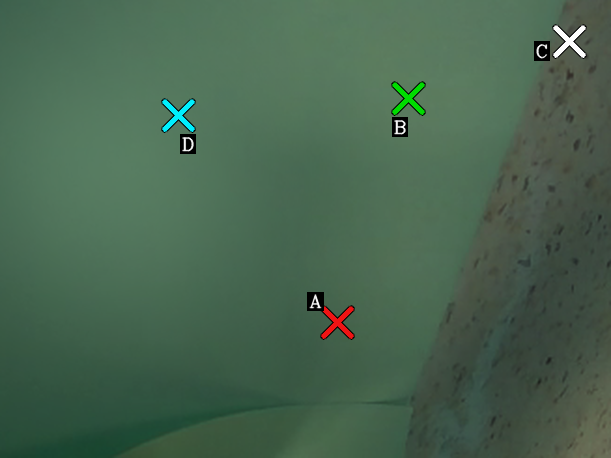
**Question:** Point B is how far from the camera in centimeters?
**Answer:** 9.9 cm

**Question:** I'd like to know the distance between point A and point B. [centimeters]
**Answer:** 3.2 cm

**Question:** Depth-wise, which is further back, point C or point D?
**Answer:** Point C

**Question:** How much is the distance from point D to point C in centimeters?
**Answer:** 7.6 cm

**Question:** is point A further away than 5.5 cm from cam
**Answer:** Yep

